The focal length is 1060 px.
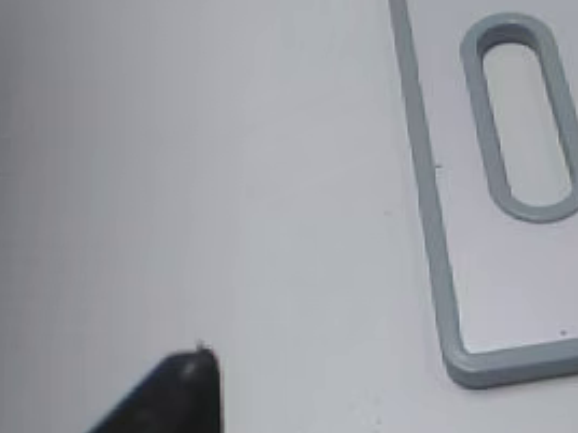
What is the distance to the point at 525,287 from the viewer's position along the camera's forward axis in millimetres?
370

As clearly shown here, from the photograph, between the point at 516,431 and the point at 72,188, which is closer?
the point at 516,431

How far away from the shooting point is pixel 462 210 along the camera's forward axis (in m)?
0.395

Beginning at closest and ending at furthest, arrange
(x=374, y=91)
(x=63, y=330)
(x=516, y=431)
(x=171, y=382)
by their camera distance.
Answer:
(x=171, y=382) < (x=516, y=431) < (x=63, y=330) < (x=374, y=91)

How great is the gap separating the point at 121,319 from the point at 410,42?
168mm

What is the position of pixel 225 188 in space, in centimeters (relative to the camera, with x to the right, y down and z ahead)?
(-2.6, -1.2, 43.4)

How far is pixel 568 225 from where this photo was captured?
381mm

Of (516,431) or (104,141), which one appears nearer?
(516,431)

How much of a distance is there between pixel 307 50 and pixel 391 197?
93 mm

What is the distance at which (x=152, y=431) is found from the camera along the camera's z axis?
100mm

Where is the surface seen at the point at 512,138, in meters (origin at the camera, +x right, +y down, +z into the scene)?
(0.088, -0.031, 0.413)

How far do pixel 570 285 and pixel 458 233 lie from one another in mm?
46

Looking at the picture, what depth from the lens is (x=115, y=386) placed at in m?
0.391

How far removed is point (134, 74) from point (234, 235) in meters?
0.108

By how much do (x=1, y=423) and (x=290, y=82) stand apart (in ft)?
0.587

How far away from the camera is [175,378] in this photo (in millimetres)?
111

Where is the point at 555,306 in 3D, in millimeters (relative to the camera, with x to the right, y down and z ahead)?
(92, 31, 364)

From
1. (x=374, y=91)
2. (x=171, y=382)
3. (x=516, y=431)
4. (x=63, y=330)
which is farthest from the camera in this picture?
(x=374, y=91)

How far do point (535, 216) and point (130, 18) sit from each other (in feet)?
0.744

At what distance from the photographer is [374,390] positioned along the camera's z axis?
14.45 inches

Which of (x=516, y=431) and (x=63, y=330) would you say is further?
(x=63, y=330)

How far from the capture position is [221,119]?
0.457 meters

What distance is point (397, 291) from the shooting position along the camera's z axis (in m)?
0.388
